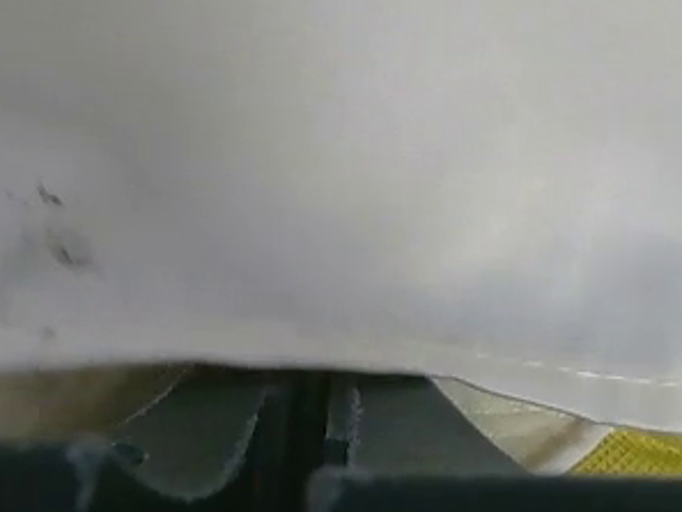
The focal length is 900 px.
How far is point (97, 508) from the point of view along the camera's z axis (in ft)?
0.130

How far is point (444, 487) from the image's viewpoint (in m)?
0.034

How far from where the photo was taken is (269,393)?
9.4cm

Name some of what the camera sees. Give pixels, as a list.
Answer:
- yellow pillow (657, 448)

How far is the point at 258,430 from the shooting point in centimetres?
8.4

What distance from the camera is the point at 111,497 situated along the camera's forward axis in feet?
0.134

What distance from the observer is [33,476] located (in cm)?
3.5

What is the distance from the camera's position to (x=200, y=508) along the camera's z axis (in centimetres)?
4.9

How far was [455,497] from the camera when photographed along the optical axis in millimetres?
34
